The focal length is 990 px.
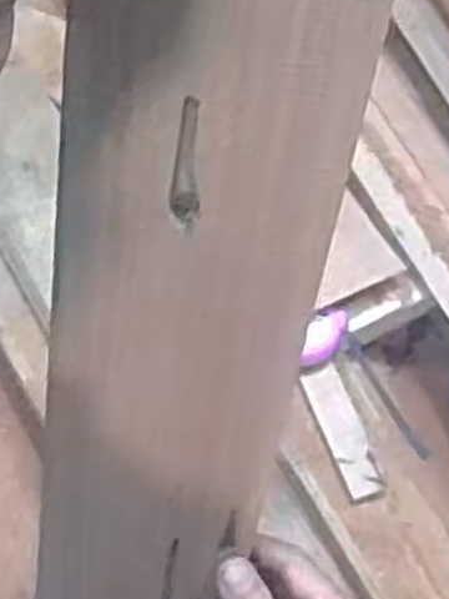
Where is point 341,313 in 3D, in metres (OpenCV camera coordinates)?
(0.106, 0.013, 0.926)

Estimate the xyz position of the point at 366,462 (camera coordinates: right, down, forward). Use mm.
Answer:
(127, 147, 909)

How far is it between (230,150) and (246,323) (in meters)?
0.083

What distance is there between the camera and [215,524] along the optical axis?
501 mm

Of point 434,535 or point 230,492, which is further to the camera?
point 434,535

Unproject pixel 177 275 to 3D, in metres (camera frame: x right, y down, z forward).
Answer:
(-0.020, -0.010, 0.407)

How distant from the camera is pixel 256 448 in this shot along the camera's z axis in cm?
47.2

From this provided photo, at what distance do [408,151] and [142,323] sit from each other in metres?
0.608

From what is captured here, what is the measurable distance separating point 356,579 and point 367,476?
0.438 feet

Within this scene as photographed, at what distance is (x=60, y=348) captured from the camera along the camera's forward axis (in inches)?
16.90

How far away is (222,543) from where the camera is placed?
520mm

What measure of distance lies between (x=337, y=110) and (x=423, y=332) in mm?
749

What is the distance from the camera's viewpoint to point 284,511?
832 mm

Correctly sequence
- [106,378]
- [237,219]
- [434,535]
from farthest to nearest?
[434,535]
[106,378]
[237,219]

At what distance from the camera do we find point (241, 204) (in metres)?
0.386

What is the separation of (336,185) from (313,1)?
7.4 centimetres

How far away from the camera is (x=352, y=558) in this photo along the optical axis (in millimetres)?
803

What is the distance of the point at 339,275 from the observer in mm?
917

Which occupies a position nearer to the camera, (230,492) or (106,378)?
(106,378)

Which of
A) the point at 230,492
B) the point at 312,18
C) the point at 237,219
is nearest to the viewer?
the point at 312,18

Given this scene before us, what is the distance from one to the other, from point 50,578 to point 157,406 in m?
0.141

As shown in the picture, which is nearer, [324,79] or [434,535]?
[324,79]

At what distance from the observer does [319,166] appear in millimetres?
376
